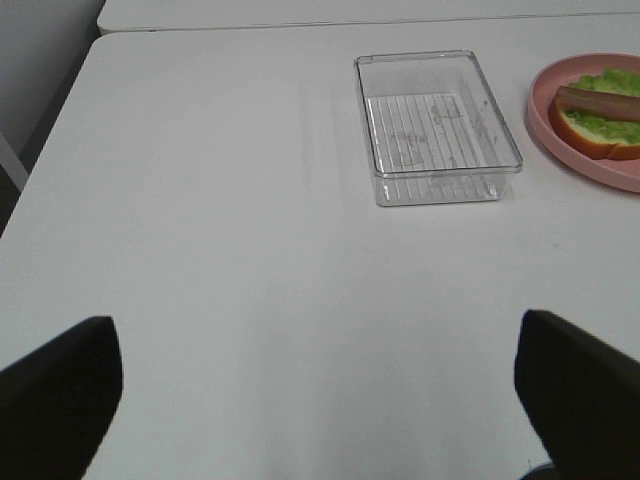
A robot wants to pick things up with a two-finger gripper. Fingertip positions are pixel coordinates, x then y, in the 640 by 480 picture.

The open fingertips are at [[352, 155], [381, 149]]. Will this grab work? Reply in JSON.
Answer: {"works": true}

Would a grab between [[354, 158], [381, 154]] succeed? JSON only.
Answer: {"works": true}

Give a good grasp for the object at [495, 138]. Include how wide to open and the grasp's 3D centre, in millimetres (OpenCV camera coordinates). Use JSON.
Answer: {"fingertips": [[465, 140], [535, 176]], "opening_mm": 76, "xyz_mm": [178, -59, 488]}

